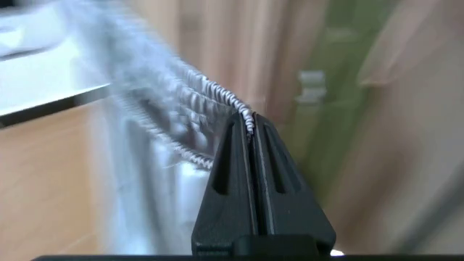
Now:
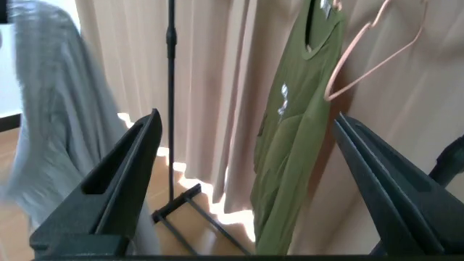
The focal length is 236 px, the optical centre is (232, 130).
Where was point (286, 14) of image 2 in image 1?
out of view
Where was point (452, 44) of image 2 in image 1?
out of view
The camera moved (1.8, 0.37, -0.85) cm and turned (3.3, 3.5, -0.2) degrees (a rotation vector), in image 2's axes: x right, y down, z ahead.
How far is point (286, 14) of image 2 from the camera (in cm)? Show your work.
Match in image 1: out of view, so can't triangulate
Depth by eye: about 63.0 cm
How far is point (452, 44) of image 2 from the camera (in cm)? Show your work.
Match in image 1: out of view, so can't triangulate
Depth by eye: about 43.9 cm
